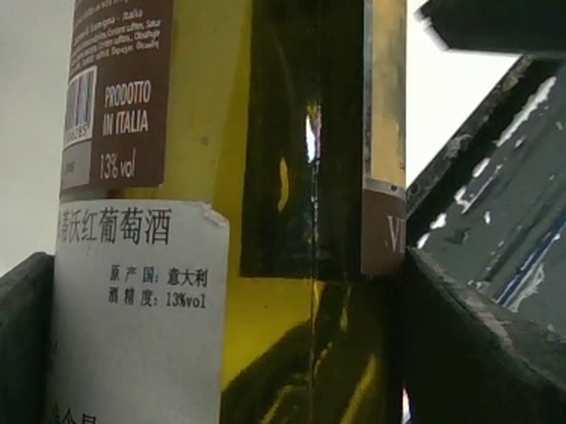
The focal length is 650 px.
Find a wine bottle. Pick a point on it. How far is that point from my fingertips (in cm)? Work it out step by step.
Where the fingertips would meet: at (229, 262), depth: about 14.9 cm
Wine bottle: at (225, 380), depth: about 10.1 cm
Forward = object depth - fingertip depth = 10.1 - 14.9 = -4.8 cm
Right of the fingertips: about 0.0 cm
Down from the fingertips: about 1.3 cm
Straight-line distance = sqrt(forward^2 + right^2 + down^2) = sqrt((-4.8)^2 + 0.0^2 + 1.3^2) = 5.0 cm
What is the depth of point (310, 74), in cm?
11.0
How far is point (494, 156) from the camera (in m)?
0.312
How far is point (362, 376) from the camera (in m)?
0.106
